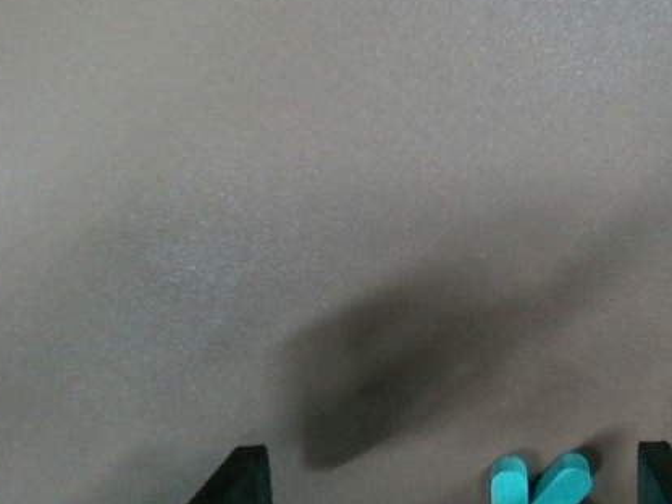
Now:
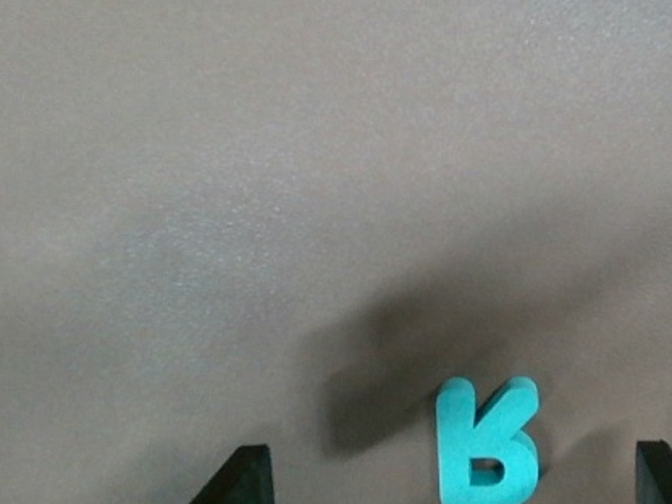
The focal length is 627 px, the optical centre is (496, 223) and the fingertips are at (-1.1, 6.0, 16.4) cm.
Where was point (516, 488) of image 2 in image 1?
out of view
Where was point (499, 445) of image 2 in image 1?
out of view
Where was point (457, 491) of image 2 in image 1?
out of view
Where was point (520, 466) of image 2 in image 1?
out of view
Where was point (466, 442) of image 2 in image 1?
out of view
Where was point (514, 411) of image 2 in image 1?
[568, 489]
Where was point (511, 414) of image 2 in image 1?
[565, 493]
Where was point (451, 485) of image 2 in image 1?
out of view
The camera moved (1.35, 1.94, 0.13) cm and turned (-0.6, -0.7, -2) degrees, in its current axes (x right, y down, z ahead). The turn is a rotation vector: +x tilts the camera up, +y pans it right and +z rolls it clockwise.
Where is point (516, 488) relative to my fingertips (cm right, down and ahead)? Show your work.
Match in image 1: out of view, so can't triangulate
Estimated depth: about 16.2 cm
Right of the camera = (x - centre x) * depth / focal length = (516 - 496) * 16.2 / 627 = 0.5 cm
Down from the camera = (y - centre y) * depth / focal length = (488 - 223) * 16.2 / 627 = 6.8 cm
From the fingertips = (right, down, depth) - fingertips = (0.5, 6.8, 16.2) - (-1.1, 6.0, 16.4) = (1.6, 0.8, -0.2) cm
Is that point where the fingertips would close? yes
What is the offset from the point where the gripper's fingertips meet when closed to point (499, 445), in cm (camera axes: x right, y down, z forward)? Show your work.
Match in image 1: out of view, so can't triangulate
Estimated depth: about 15.9 cm
Right of the camera = (x - centre x) * depth / focal length = (499 - 496) * 15.9 / 627 = 0.1 cm
Down from the camera = (y - centre y) * depth / focal length = (445 - 223) * 15.9 / 627 = 5.6 cm
From the fingertips = (right, down, depth) - fingertips = (0.1, 5.6, 15.9) - (-1.1, 6.0, 16.4) = (1.2, -0.4, -0.5) cm
Is that point where the fingertips would close? yes
